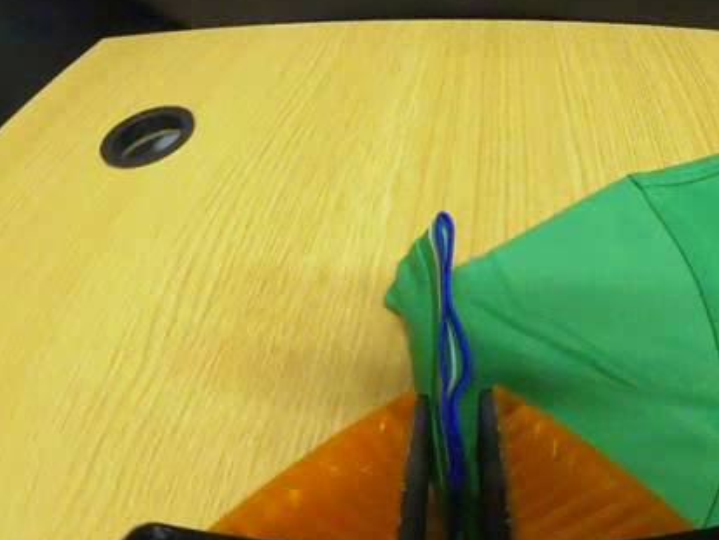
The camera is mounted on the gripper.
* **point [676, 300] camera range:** 17 centimeters
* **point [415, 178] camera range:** 23 centimeters
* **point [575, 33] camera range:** 28 centimeters
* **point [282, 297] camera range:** 21 centimeters
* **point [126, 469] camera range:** 17 centimeters
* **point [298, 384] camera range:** 18 centimeters
